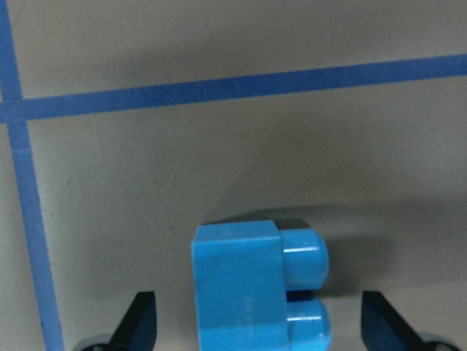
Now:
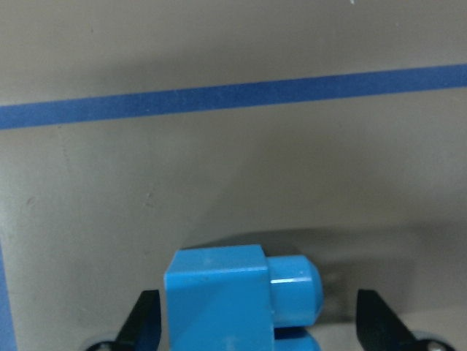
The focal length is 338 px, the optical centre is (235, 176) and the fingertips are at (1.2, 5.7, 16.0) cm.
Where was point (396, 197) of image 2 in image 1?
[395, 177]
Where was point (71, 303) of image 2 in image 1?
[105, 272]
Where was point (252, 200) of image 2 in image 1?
[265, 181]
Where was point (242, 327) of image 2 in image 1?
[259, 289]
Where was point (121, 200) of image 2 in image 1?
[149, 181]
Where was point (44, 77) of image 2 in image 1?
[80, 72]
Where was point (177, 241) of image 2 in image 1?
[199, 217]
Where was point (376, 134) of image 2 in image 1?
[377, 119]
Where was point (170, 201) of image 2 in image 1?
[192, 182]
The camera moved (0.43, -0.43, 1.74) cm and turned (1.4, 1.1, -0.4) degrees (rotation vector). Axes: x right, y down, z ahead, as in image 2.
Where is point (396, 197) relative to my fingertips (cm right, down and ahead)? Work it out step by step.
In image 1: (395, 177)
Lens distortion: small
Without the rotation = (395, 177) rotated by (-1.4, -1.1, 0.4) degrees = (387, 186)
Disparity in y = 186 - 197 = -11 px
Pixels from centre = 186 - 176 = 10 px
Depth = (focal length * move down - pixels from centre * move ahead) / disparity = (338 * (-0.43) - 10 * 1.74) / (-11) = (-145.34 - 17.4) / (-11) = -162.74 / (-11) = 14.8 cm
Right of the camera = (x - centre x) * depth / focal length = (396 - 235) * 14.8 / 338 = 7.0 cm
Down from the camera = (y - centre y) * depth / focal length = (197 - 176) * 14.8 / 338 = 0.9 cm
From the fingertips = (right, down, depth) - fingertips = (7.0, 0.9, 14.8) - (1.2, 5.7, 16.0) = (5.8, -4.8, -1.2) cm
Would closing now pinch that exact spot? no
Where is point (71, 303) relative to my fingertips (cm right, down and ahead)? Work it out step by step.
In image 1: (105, 272)
Lens distortion: small
Without the rotation = (105, 272) rotated by (-1.4, -1.1, 0.4) degrees = (96, 281)
Disparity in x = 96 - 71 = 25 px
Pixels from centre = 96 - 235 = -139 px
Depth = (focal length * move right - pixels from centre * move ahead) / disparity = (338 * 0.43 - (-139) * 1.74) / 25 = (145.34 - (-241.86)) / 25 = 387.2 / 25 = 15.5 cm
Right of the camera = (x - centre x) * depth / focal length = (71 - 235) * 15.5 / 338 = -7.5 cm
Down from the camera = (y - centre y) * depth / focal length = (303 - 176) * 15.5 / 338 = 5.8 cm
From the fingertips = (right, down, depth) - fingertips = (-7.5, 5.8, 15.5) - (1.2, 5.7, 16.0) = (-8.7, 0.1, -0.5) cm
Would closing now pinch that exact spot? no
